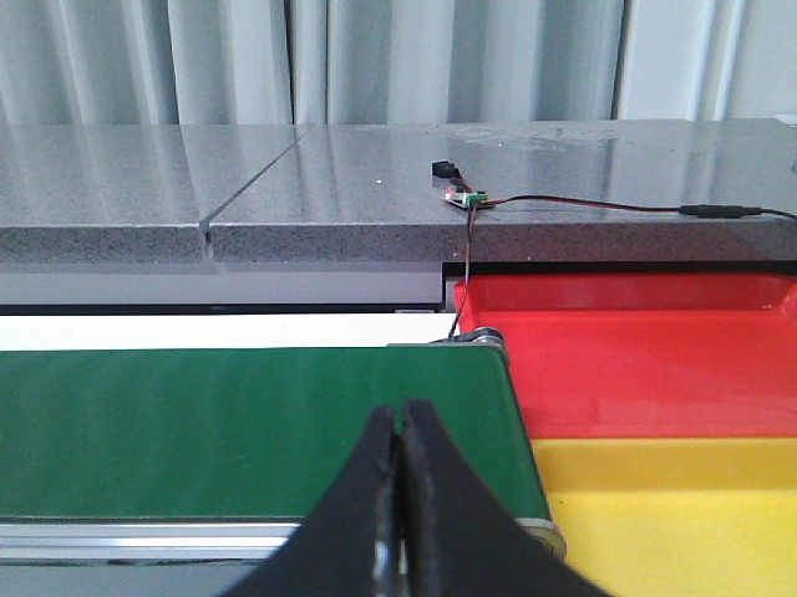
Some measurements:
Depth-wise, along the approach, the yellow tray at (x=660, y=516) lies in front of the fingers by 7.3 inches.
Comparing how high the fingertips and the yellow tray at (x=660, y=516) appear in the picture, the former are higher.
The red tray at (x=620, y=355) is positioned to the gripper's right.
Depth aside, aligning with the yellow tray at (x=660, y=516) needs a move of 5.8 inches right and 6.9 inches down.
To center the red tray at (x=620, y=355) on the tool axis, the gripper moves 7.3 inches right and 6.6 inches down.
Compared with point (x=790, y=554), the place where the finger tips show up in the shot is higher.
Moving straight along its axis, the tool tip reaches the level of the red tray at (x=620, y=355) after 14.5 inches.
